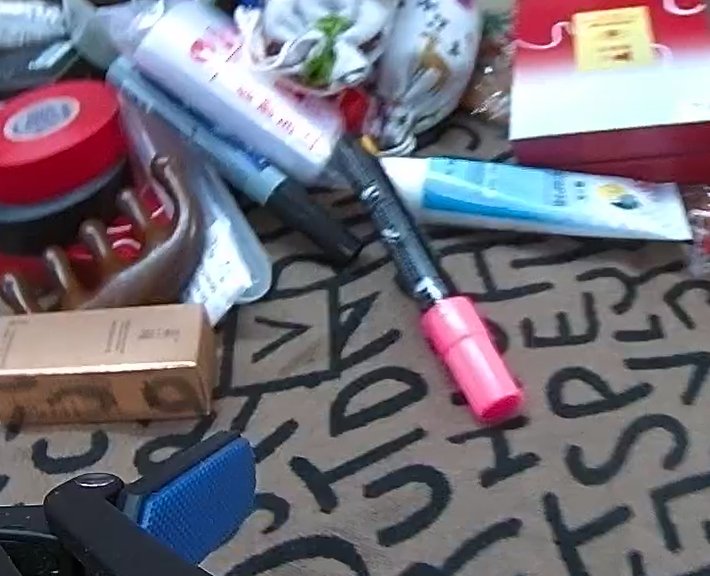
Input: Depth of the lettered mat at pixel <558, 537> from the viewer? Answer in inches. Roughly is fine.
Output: It's 8in away.
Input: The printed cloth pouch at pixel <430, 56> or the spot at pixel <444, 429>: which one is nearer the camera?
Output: The spot at pixel <444, 429> is closer to the camera.
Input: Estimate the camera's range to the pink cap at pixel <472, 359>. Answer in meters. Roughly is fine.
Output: It's about 0.24m away.
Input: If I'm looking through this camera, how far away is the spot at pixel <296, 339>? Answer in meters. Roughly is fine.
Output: Depth: 0.27m.
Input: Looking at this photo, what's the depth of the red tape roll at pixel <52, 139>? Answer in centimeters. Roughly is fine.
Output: Looks like 29cm.
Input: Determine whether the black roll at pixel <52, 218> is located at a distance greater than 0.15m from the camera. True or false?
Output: true
